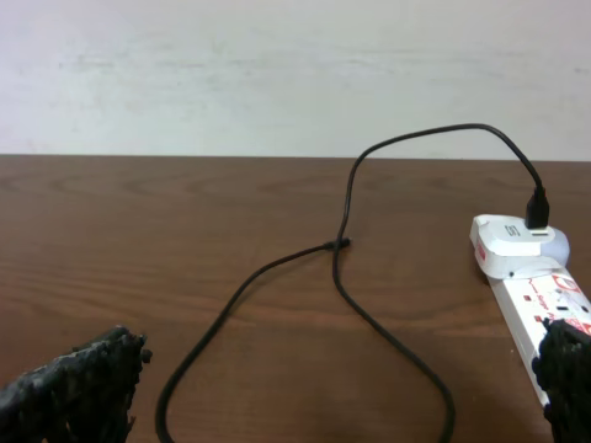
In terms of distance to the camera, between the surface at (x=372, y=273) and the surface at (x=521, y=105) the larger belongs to the surface at (x=521, y=105).
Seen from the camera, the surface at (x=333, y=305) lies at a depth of 33.9 cm.
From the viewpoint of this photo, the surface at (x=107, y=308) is 36.6 cm away.
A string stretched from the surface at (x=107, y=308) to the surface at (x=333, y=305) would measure 19.8 cm.
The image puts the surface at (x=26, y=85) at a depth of 63.1 cm.
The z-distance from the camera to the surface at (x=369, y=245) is 40.6 cm.
